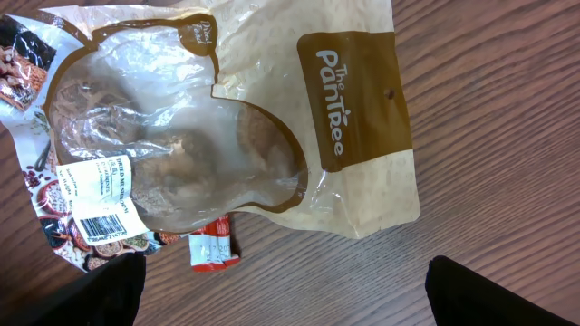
Q1. What is the remaining forward travel for the fingers to reach the white barcode label located at (x=93, y=180)? Report lengths in mm.
A1. 65 millimeters

Q2. How far does the white barcode label located at (x=93, y=180) sit to either side of the jaws? Report lengths in mm.
A2. 104 millimeters to the left

